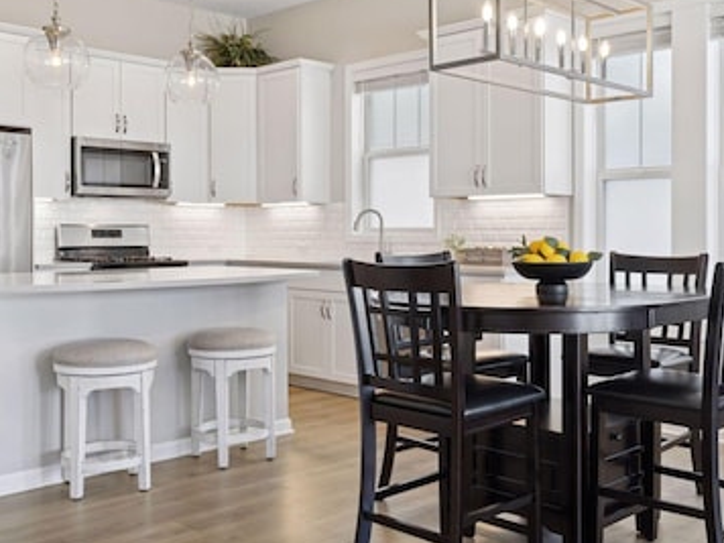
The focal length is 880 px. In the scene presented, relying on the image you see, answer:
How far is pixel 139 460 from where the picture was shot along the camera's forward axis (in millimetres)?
3911

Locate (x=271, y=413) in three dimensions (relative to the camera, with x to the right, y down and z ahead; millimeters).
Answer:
(-442, 696, 4373)

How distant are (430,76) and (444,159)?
628 mm

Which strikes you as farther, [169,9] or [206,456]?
[169,9]

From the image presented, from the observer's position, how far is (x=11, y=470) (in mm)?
3912

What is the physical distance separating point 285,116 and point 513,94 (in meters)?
2.17

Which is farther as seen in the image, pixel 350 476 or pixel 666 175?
pixel 666 175

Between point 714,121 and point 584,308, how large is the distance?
261 centimetres

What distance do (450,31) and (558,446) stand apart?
11.0 ft

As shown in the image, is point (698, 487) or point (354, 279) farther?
point (698, 487)

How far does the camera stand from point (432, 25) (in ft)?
10.4

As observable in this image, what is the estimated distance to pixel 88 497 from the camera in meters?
3.82

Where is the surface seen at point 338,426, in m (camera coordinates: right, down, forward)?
(-0.13, 0.90, 5.20)

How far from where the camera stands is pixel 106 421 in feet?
14.0

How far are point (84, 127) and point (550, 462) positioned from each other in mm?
4505

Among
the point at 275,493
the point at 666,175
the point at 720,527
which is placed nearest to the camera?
the point at 720,527

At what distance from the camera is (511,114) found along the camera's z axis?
5314 millimetres

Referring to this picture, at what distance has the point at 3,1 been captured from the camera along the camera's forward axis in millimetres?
6225

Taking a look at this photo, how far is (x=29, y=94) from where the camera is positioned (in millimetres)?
5937

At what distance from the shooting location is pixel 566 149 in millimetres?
5320

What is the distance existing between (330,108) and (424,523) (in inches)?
164

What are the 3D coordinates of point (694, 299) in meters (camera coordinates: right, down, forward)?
(1.15, 0.10, 3.03)

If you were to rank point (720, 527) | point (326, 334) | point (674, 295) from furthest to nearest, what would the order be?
1. point (326, 334)
2. point (674, 295)
3. point (720, 527)
